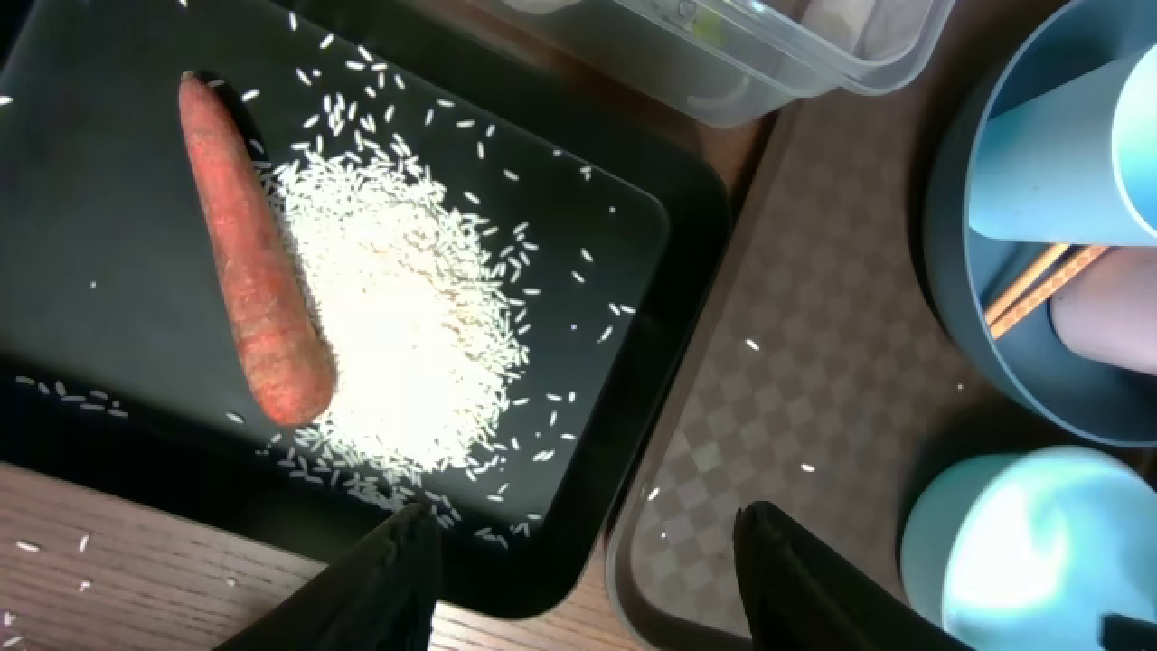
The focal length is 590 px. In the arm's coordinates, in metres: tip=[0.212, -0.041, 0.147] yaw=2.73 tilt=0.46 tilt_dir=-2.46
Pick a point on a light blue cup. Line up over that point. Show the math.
Light blue cup: pixel (1067, 152)
Spot straight below the gripper: (497, 388)
Gap right in the image ≈ 0.201 m
Gap up in the image ≈ 0.093 m
Image right, in the arm's axes = (cos(yaw), sin(yaw)) = (cos(2.73), sin(2.73)) = (-0.916, 0.400)
Image up, in the arm's axes = (-sin(yaw), cos(yaw)) = (-0.400, -0.916)
Move = gap right × image right + gap up × image up = 0.201 × (-0.916, 0.400) + 0.093 × (-0.400, -0.916) = (-0.221, -0.005) m
Target = tip + move = (0.212, -0.041) + (-0.221, -0.005) = (-0.009, -0.046) m
Distance to move = √((-0.221)² + (-0.005)²) = 0.221 m
Lined up to begin with (within 0.02 m)? 0.221 ≥ 0.02, so no
